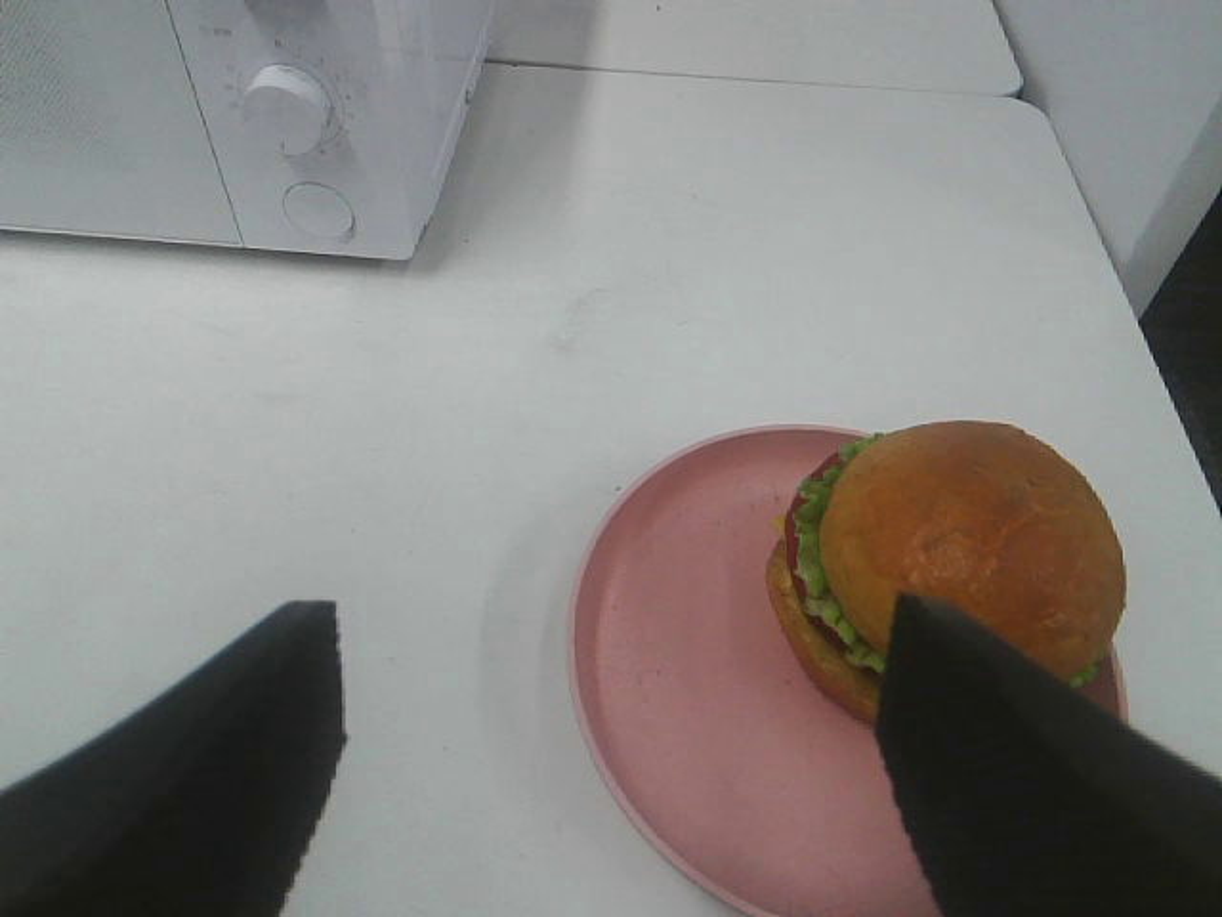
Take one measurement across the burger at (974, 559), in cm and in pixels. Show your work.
Actual size ~ 12.1 cm
Opposite edges: (771, 596), (1115, 535)
Size in the image = sqrt((1115 - 771)**2 + (596 - 535)**2) = 349 px
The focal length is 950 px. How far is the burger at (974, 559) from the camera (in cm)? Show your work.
Depth = focal length * actual size / size in the image = 950 * 12.1 / 349 = 32.9 cm
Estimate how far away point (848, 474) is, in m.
0.34
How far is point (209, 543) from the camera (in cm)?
41.9
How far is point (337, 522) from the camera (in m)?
0.43
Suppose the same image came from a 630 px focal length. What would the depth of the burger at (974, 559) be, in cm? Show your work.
Depth = focal length * actual size / size in the image = 630 * 12.1 / 349 = 21.8 cm
